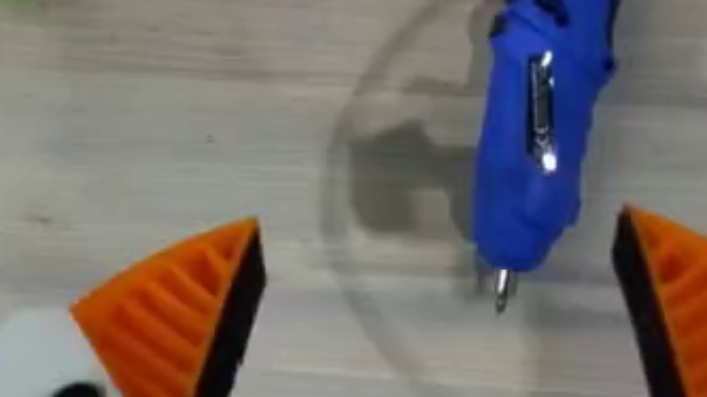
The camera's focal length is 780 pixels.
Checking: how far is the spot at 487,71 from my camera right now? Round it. about 36 centimetres
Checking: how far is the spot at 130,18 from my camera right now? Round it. about 38 centimetres
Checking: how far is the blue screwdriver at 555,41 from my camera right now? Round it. about 31 centimetres
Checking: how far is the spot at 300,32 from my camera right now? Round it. about 37 centimetres
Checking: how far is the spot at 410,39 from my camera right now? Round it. about 36 centimetres
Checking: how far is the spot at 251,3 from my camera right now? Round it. about 37 centimetres
